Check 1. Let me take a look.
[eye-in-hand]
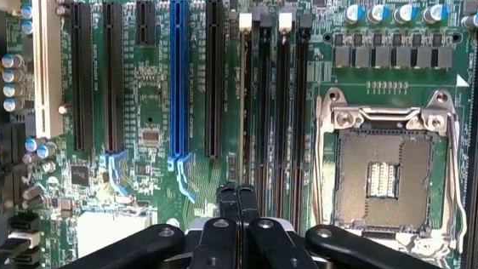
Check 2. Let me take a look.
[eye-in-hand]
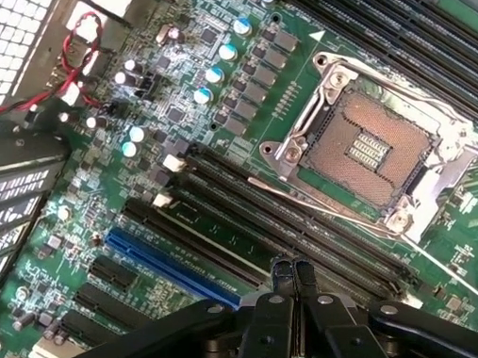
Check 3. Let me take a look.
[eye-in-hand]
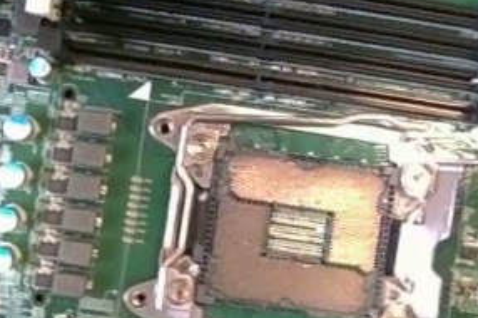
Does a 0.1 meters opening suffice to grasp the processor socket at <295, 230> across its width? Yep.
